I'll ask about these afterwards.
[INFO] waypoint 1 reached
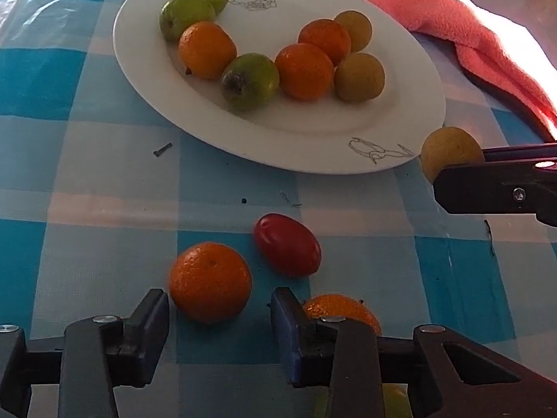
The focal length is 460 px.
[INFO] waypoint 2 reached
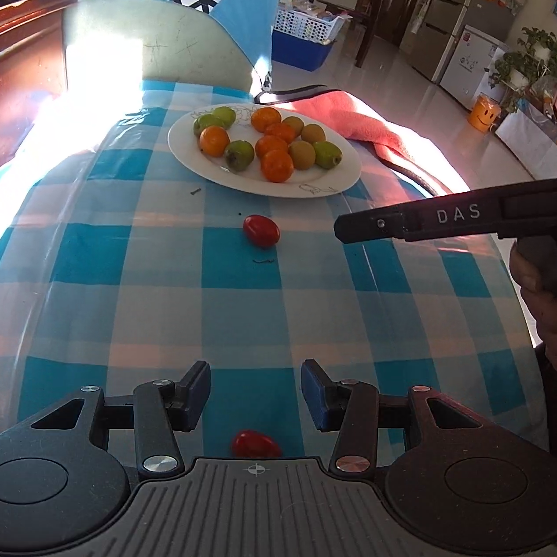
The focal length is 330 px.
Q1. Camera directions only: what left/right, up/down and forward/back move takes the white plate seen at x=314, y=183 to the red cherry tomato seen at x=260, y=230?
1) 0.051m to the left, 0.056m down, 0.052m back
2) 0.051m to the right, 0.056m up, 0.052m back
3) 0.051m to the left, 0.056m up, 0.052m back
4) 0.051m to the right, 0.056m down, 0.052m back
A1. 1)

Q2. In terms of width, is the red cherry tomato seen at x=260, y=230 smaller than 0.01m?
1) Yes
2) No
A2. 2)

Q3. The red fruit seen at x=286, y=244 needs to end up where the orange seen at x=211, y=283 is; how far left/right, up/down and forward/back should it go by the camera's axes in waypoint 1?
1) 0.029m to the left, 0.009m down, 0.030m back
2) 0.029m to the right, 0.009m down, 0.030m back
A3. 1)

